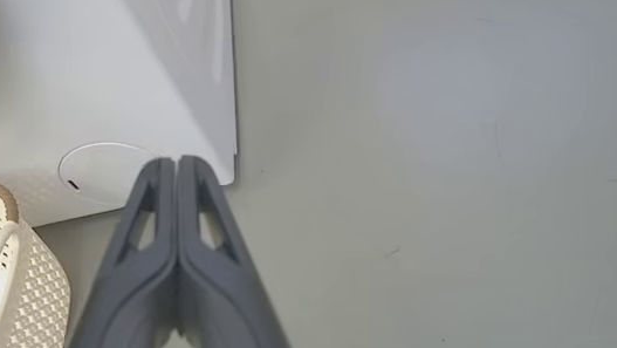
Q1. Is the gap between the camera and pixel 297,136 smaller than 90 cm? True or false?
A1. true

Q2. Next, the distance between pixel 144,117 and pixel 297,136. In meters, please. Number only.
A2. 0.176

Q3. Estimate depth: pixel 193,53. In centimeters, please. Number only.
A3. 51.0

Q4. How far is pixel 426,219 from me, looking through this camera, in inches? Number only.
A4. 20.3

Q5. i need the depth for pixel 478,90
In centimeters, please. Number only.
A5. 57.4

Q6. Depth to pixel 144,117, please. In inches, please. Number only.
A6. 18.6

